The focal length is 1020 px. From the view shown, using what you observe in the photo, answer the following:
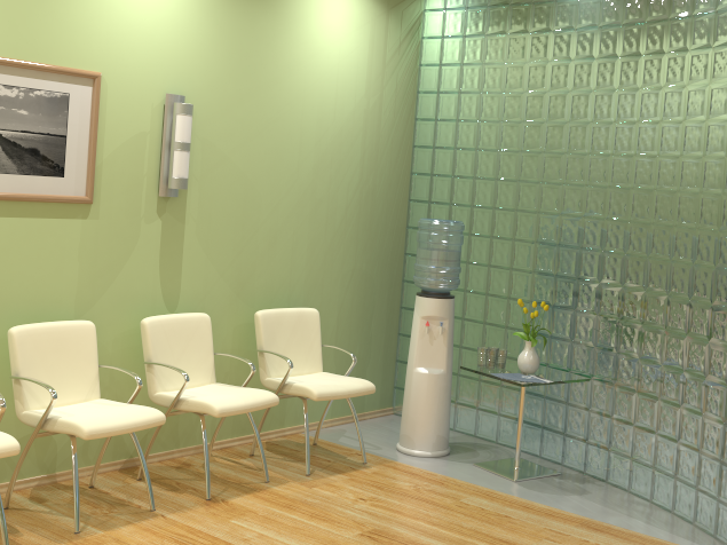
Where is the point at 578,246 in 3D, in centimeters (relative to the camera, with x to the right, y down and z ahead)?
(137, -16, 637)

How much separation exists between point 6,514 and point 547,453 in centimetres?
327

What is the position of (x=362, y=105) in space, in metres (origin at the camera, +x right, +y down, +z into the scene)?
(-0.01, -1.15, 7.01)

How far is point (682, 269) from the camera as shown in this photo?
5590 millimetres

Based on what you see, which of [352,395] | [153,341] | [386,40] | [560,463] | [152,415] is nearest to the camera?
[152,415]

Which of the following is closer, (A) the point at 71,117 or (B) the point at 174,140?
(A) the point at 71,117

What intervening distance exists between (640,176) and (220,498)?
3001mm

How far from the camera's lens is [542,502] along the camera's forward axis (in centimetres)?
571

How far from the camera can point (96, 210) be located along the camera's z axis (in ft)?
18.3

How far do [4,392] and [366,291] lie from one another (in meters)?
2.73

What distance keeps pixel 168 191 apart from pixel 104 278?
0.61 m

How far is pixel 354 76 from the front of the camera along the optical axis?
692cm

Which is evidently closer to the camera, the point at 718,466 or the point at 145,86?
the point at 718,466

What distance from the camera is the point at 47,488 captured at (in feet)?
18.0

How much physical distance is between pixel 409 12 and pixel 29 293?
11.3ft

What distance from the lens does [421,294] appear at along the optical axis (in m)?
6.48

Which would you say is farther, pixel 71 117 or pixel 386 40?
pixel 386 40

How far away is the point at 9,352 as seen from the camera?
5.10 m

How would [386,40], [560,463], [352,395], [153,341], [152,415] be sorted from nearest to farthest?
[152,415] → [153,341] → [352,395] → [560,463] → [386,40]

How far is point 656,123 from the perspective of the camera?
5.81 metres

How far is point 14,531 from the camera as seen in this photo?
483 cm

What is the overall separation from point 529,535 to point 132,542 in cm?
192

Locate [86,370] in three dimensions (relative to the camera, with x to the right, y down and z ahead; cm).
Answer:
(-142, 50, 540)
